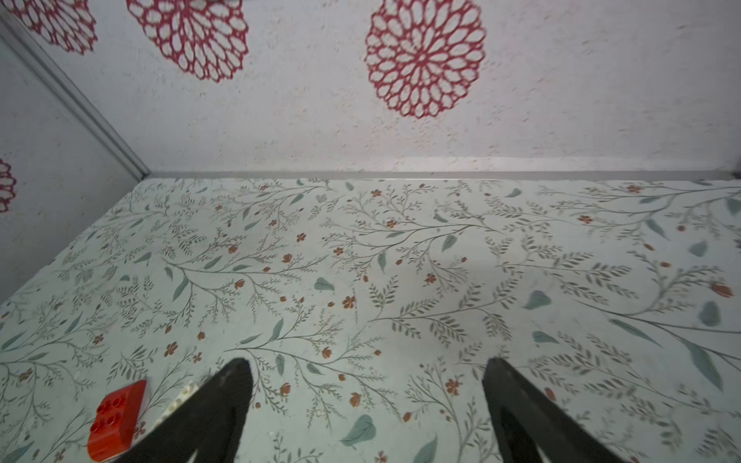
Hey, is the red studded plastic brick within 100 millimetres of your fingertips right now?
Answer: No.
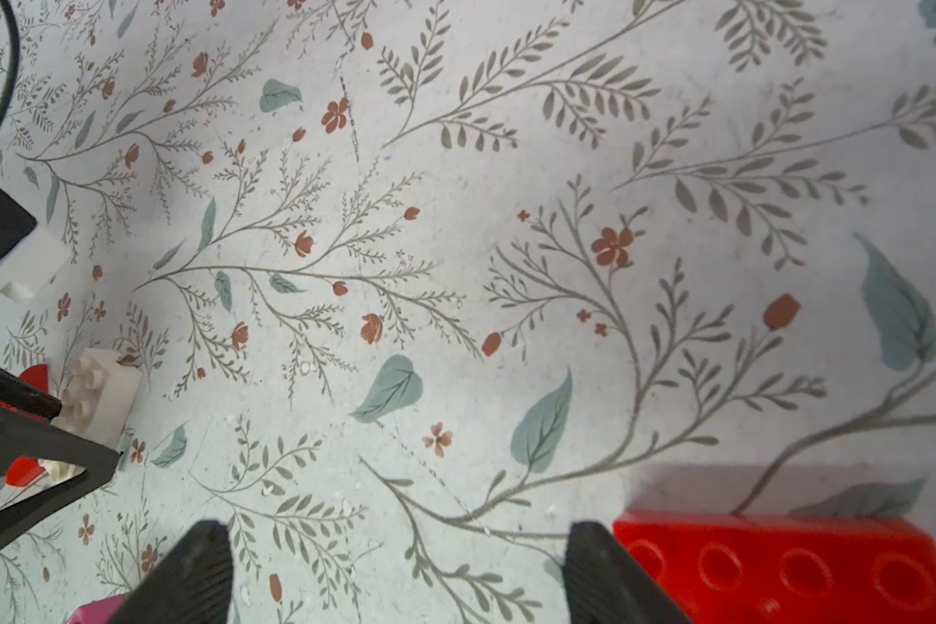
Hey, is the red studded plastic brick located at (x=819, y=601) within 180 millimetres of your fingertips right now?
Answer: Yes.
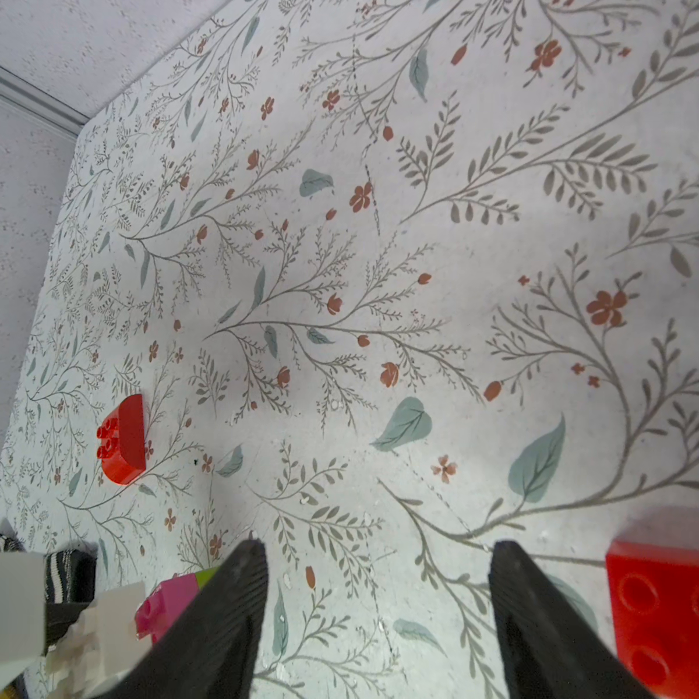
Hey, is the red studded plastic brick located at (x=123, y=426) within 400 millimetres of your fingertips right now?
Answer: Yes.
